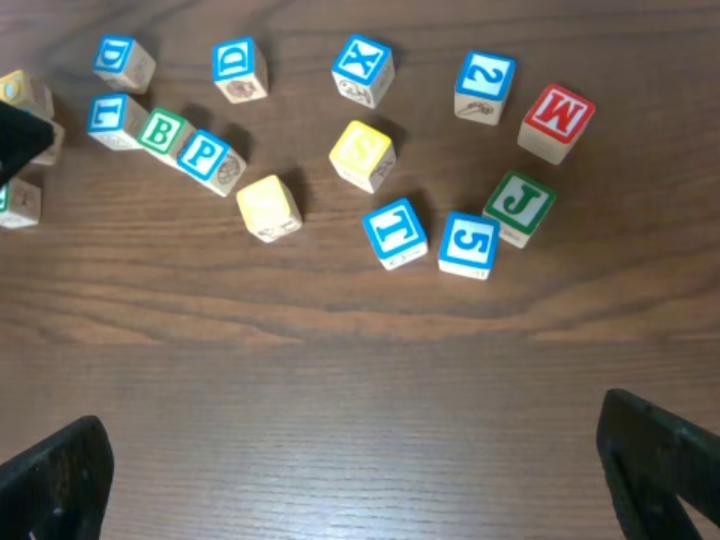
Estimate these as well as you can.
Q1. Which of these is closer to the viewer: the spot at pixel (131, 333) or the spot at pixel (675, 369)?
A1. The spot at pixel (675, 369).

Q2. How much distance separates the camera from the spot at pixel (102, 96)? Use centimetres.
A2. 34.9 cm from the camera.

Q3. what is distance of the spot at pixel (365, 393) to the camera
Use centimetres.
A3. About 30.3 cm from the camera.

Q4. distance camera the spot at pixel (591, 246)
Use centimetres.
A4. 29.8 cm.

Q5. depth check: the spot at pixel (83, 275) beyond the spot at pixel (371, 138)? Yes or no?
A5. yes

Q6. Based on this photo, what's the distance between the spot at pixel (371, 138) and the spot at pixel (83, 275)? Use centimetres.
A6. Close to 23.8 cm.

